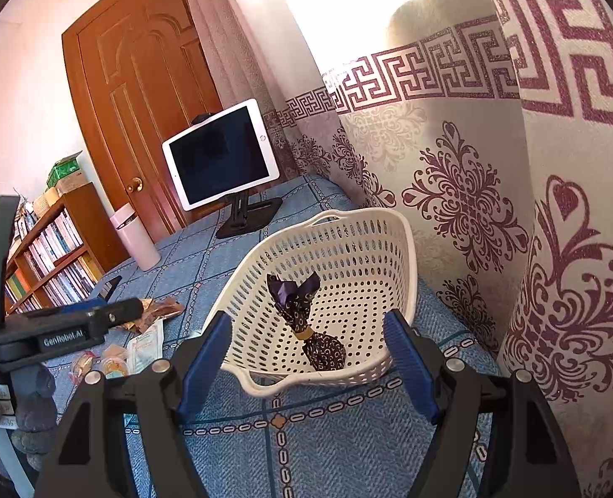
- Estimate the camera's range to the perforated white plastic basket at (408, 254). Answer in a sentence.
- In this image, the depth of the perforated white plastic basket at (408, 254) is roughly 16.7 centimeters.
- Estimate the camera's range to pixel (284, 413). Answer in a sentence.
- In this image, the depth of pixel (284, 413) is roughly 17.4 centimeters.
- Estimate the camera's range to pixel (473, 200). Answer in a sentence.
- In this image, the depth of pixel (473, 200) is roughly 18.0 centimeters.
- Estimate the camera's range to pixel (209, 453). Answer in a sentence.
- In this image, the depth of pixel (209, 453) is roughly 15.3 centimeters.
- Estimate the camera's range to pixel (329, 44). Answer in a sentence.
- In this image, the depth of pixel (329, 44) is roughly 18.9 centimeters.
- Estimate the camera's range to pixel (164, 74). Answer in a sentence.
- In this image, the depth of pixel (164, 74) is roughly 80.5 centimeters.
